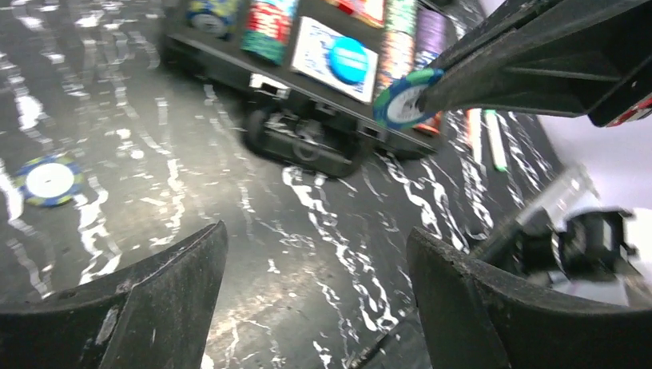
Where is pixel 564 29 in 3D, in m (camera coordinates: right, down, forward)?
(0.086, -0.056, 0.126)

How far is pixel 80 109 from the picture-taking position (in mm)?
290

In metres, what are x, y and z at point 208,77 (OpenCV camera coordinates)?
(-0.122, -0.110, 0.354)

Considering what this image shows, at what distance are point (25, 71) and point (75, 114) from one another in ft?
0.160

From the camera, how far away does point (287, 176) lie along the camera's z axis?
37.3 cm

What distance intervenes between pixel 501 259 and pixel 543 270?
0.187ft

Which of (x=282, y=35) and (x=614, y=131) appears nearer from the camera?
(x=282, y=35)

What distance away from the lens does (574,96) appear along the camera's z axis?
0.527 ft

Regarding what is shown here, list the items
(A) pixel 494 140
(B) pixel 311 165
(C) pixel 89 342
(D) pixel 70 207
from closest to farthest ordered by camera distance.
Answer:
(C) pixel 89 342, (D) pixel 70 207, (B) pixel 311 165, (A) pixel 494 140

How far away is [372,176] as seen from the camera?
43.0cm

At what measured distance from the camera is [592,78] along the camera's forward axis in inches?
5.75

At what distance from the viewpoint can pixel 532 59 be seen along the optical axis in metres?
0.144

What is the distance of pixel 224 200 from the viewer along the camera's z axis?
0.333m

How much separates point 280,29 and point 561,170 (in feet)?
1.974

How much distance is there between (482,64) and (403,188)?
0.315 m

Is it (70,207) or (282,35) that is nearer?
(70,207)

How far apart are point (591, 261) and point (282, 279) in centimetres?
37.5

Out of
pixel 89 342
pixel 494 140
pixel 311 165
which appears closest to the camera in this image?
pixel 89 342

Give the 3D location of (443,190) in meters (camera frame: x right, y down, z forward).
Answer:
(0.165, 0.009, 0.487)

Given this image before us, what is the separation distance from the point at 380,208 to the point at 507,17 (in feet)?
0.992

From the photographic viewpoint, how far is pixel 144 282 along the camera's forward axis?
0.082 meters

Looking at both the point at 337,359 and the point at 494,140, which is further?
the point at 494,140

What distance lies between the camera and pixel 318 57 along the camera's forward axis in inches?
13.94
